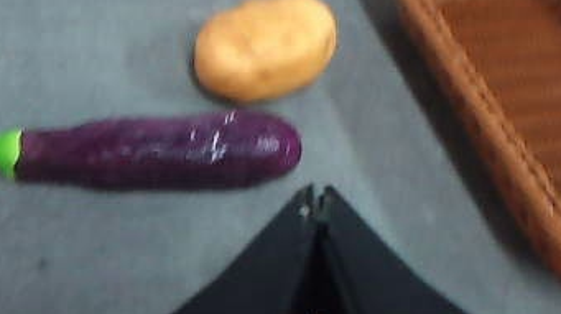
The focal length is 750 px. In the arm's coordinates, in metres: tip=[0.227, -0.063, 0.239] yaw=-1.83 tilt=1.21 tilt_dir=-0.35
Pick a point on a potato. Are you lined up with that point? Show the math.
Potato: pixel (265, 46)
Where the gripper would land, going straight down: below the image
Error right in the image ≈ 0.012 m
Error up in the image ≈ 0.245 m
Image right, in the arm's axes = (cos(yaw), sin(yaw)) = (cos(-1.83), sin(-1.83)) = (-0.256, -0.967)
Image up, in the arm's axes = (-sin(yaw), cos(yaw)) = (0.967, -0.256)
Move = error right × image right + error up × image up = 0.012 × (-0.256, -0.967) + 0.245 × (0.967, -0.256) = (0.234, -0.074) m
New position = tip + move = (0.227, -0.063) + (0.234, -0.074) = (0.461, -0.137) m
Distance to move = √(0.234² + (-0.074)²) = 0.245 m
Lined up (within 0.02 m)? 0.245 ≥ 0.02, so no
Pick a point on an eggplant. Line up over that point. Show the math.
Eggplant: pixel (217, 148)
Where the gripper would land, going straight down: below the image
Error right in the image ≈ -0.007 m
Error up in the image ≈ 0.178 m
Image right, in the arm's axes = (cos(yaw), sin(yaw)) = (cos(-1.83), sin(-1.83)) = (-0.256, -0.967)
Image up, in the arm's axes = (-sin(yaw), cos(yaw)) = (0.967, -0.256)
Move = error right × image right + error up × image up = -0.007 × (-0.256, -0.967) + 0.178 × (0.967, -0.256) = (0.174, -0.039) m
New position = tip + move = (0.227, -0.063) + (0.174, -0.039) = (0.401, -0.102) m
Distance to move = √(0.174² + (-0.039)²) = 0.178 m
Already lined up (within 0.02 m)? 0.178 ≥ 0.02, so no
